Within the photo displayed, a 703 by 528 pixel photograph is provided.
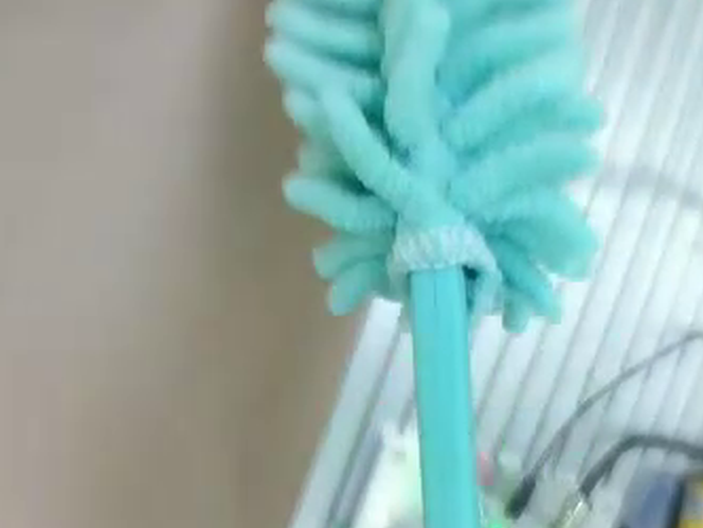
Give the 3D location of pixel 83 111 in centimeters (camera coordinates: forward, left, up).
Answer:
(36.7, 13.4, 7.9)

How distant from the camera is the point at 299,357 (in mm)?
408

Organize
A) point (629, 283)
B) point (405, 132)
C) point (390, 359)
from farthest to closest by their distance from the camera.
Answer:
point (629, 283)
point (390, 359)
point (405, 132)

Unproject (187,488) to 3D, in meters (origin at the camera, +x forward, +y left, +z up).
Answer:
(0.397, 0.090, -0.119)

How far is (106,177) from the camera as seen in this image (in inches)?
14.68

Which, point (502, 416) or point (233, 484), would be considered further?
point (502, 416)

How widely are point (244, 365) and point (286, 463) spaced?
0.060 meters

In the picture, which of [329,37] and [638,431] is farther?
[638,431]

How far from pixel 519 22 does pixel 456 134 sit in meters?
0.028

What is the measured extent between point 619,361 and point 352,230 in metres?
0.545

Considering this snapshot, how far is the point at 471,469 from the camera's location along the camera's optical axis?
0.406ft

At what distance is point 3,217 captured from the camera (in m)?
0.359

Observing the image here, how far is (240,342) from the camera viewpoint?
0.398m

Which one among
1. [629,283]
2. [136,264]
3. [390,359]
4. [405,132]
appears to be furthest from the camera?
[629,283]

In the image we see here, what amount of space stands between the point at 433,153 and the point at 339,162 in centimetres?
2.0

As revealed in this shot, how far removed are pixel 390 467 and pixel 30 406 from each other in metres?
0.293

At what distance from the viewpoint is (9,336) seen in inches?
14.35

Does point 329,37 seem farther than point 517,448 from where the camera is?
No

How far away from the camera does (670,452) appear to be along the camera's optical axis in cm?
64.5

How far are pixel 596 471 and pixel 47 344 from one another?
0.464 m

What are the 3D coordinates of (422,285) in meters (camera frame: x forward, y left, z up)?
(0.129, -0.012, -0.003)

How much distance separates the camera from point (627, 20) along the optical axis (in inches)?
24.17

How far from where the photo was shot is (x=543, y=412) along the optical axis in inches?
23.98
